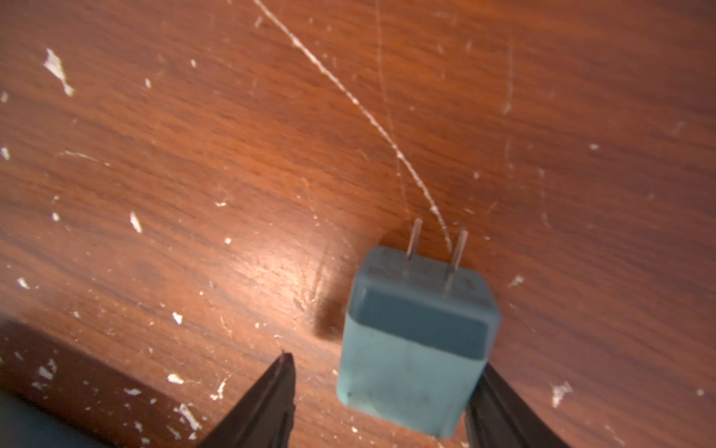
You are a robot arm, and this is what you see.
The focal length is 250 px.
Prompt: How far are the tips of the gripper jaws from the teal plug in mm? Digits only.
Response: 41

